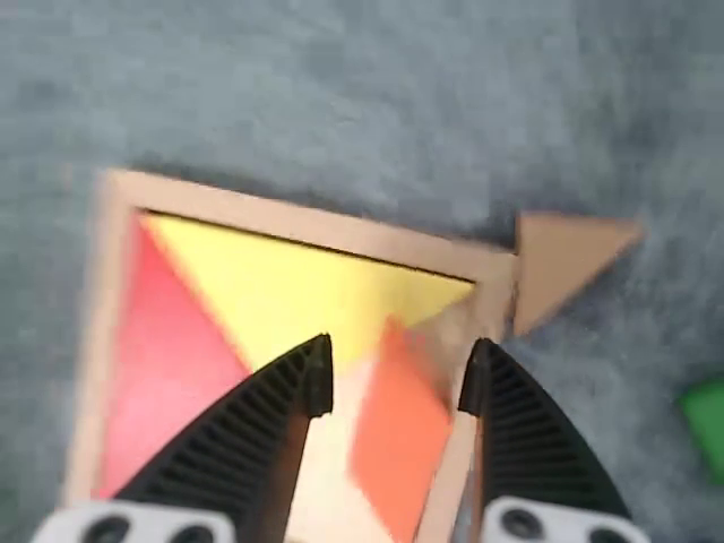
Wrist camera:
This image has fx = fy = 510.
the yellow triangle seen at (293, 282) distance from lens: 15.5 centimetres
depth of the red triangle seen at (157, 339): 16.2 centimetres
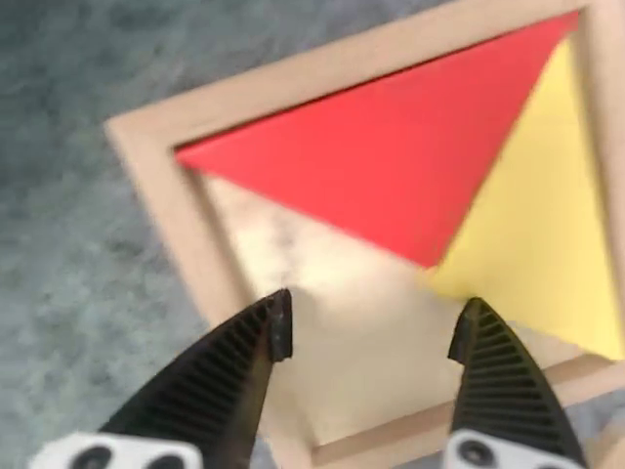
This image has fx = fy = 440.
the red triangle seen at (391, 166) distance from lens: 11.1 centimetres
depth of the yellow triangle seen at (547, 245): 12.3 centimetres
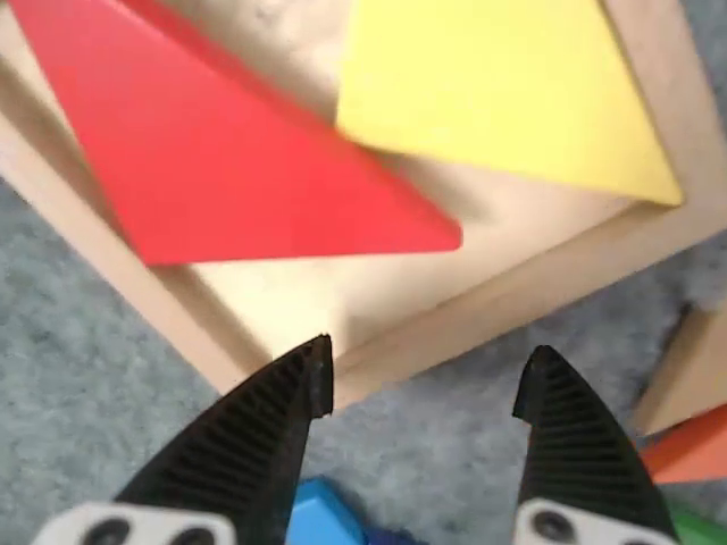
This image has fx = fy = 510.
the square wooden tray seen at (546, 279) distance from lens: 11.3 centimetres
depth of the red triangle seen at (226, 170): 9.9 centimetres
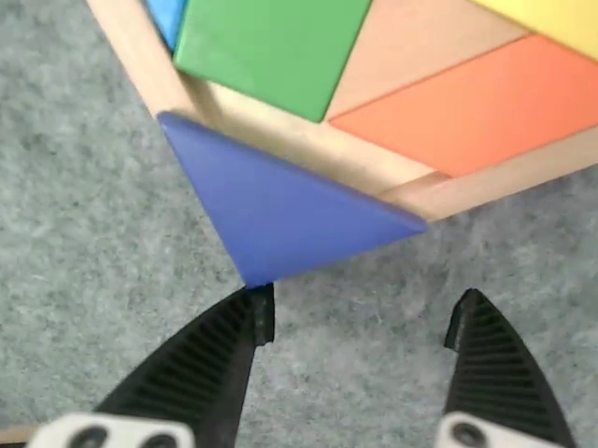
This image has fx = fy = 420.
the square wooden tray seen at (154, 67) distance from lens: 9.6 centimetres
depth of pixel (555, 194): 11.9 centimetres
